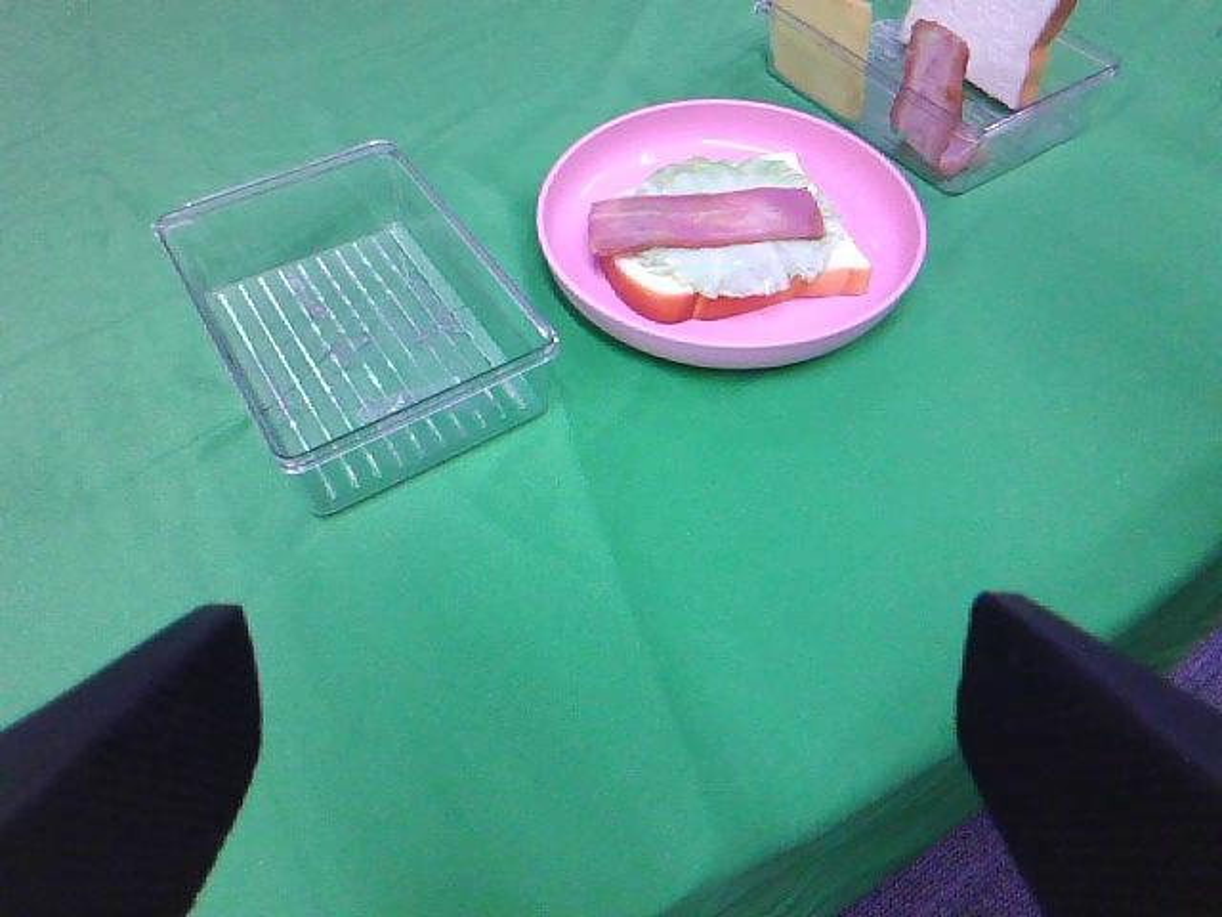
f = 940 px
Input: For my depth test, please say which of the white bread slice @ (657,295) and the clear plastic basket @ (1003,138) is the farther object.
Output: the clear plastic basket
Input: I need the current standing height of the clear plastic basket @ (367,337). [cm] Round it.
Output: 5cm
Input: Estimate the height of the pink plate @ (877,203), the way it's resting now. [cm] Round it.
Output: 3cm
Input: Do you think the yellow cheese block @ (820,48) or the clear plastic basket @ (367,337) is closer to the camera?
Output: the clear plastic basket
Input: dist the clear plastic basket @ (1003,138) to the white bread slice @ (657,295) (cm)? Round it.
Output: 24cm
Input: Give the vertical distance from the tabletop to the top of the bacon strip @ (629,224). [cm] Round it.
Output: 4cm
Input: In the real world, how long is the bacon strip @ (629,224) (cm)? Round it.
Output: 12cm
